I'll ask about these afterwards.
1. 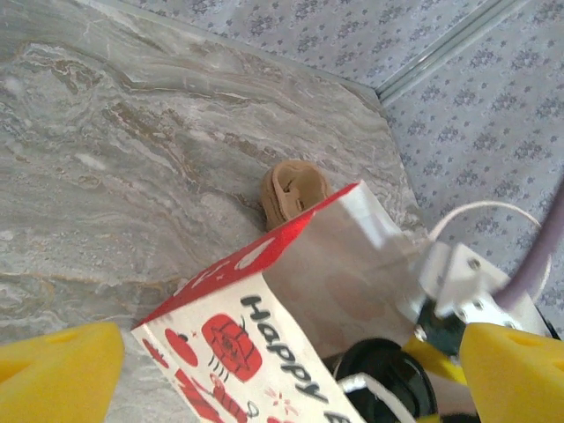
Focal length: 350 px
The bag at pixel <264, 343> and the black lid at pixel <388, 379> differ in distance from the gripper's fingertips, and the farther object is the black lid.
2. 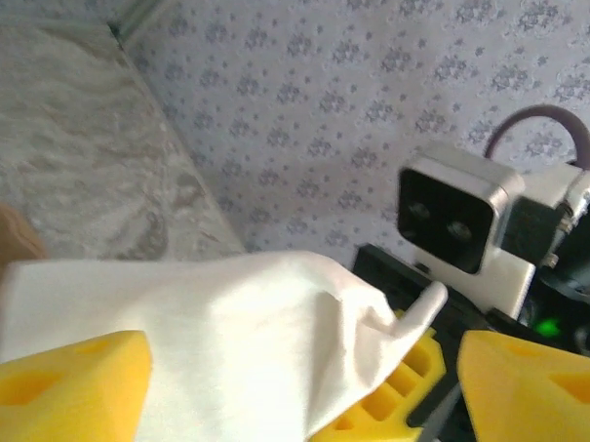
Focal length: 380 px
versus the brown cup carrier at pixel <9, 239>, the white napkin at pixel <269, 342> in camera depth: closer
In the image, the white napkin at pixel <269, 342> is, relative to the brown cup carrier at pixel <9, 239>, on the right.
